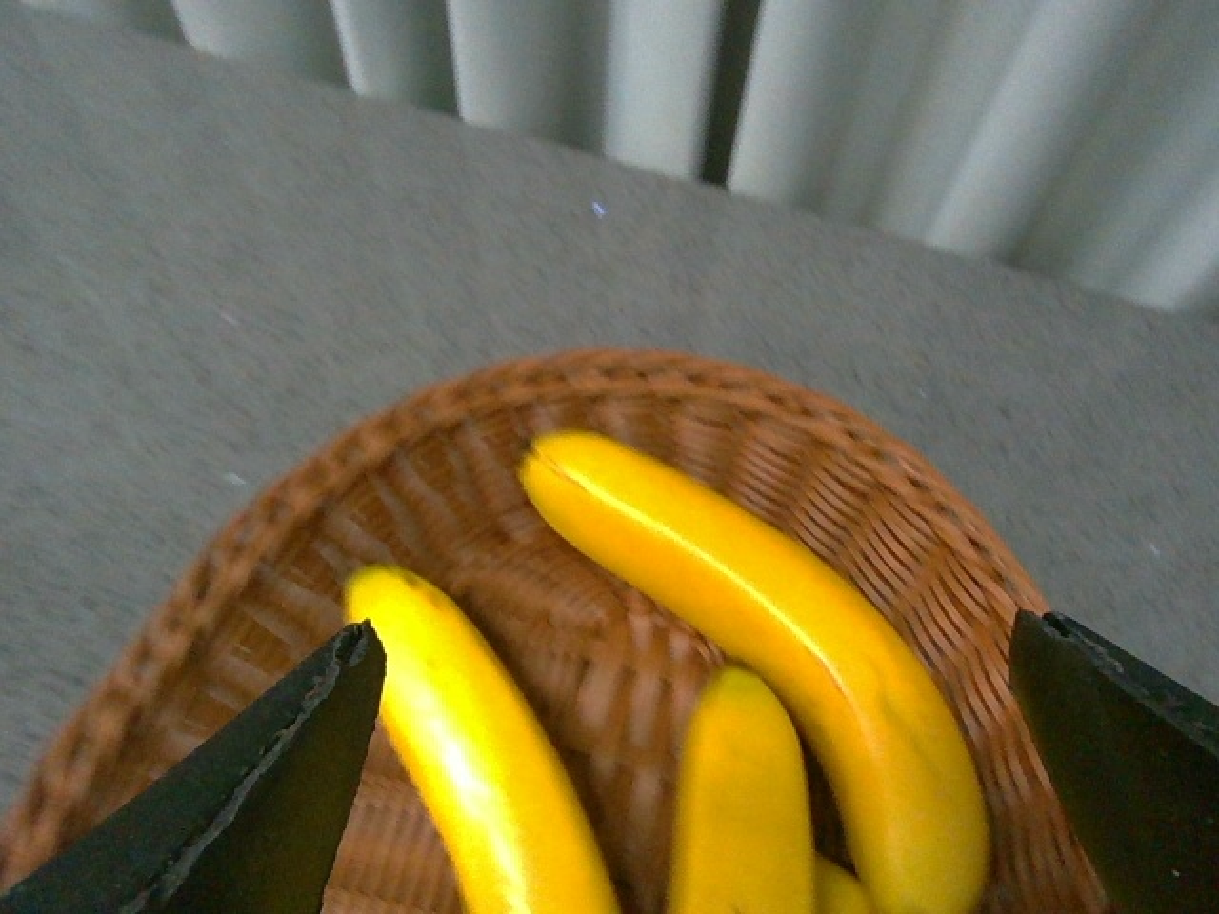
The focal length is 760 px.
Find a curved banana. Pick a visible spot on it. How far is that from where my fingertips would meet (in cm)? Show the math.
Where the fingertips would meet: pixel (670, 636), depth ≈ 10.0 cm
Curved banana: pixel (743, 829), depth ≈ 19.1 cm
Forward = object depth - fingertip depth = 19.1 - 10.0 = 9.1 cm
Right of the fingertips ≈ 2.6 cm
Down from the fingertips ≈ 6.9 cm
Straight-line distance = √(forward² + right² + down²) = √(9.1² + 2.6² + 6.9²) = 11.7 cm
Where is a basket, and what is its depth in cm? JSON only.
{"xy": [416, 490], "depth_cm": 25.2}
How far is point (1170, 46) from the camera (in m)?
0.331
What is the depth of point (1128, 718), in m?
0.079
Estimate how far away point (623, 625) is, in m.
0.263
